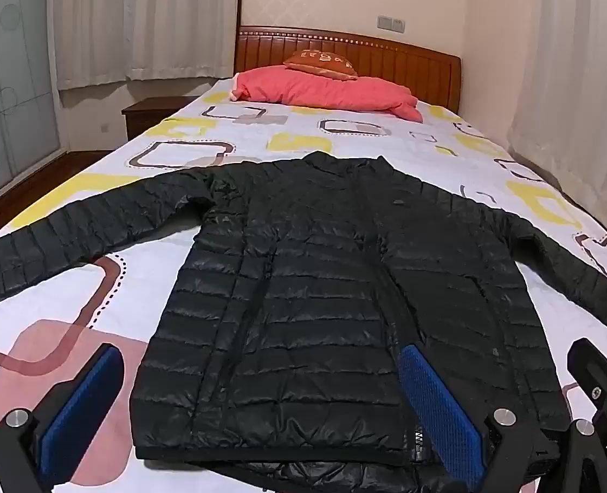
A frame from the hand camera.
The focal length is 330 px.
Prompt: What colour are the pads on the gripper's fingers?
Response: The pads on the gripper's fingers are blue.

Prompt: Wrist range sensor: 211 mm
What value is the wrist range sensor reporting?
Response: 211 mm

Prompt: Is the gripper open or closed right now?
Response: It's open

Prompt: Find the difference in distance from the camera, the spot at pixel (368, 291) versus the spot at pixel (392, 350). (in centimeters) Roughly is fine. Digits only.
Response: 7

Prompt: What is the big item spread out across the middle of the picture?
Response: A quilted puffer jacket

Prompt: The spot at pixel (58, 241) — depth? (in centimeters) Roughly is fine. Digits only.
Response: 41

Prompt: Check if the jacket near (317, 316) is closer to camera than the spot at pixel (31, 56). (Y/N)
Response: Y

